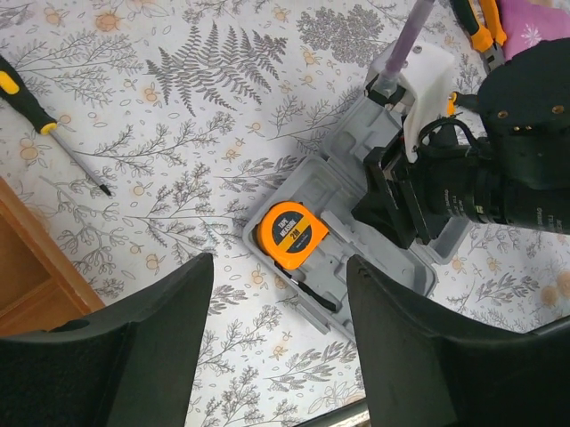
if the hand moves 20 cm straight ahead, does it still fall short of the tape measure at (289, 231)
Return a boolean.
false
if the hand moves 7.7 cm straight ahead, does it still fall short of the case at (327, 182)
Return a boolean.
true
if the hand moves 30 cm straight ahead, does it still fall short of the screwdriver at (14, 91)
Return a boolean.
false
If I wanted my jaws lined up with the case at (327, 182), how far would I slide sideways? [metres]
right 0.046 m
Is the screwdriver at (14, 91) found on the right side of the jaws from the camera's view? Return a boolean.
false
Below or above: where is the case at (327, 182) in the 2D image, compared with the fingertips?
above
